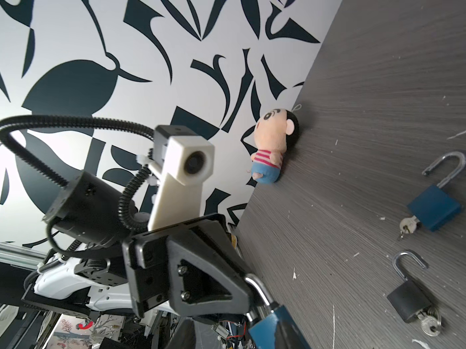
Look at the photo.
Prompt: Would light from a torch held at the plush doll have to travel left or right across the picture to reach the black padlock at pixel (408, 300)?
A: right
B: left
Response: A

Prompt: Someone told to hand over the left one of the plush doll and the key at pixel (408, 223), as seen in this photo, gives the plush doll. Was that wrong?
A: no
B: yes
Response: A

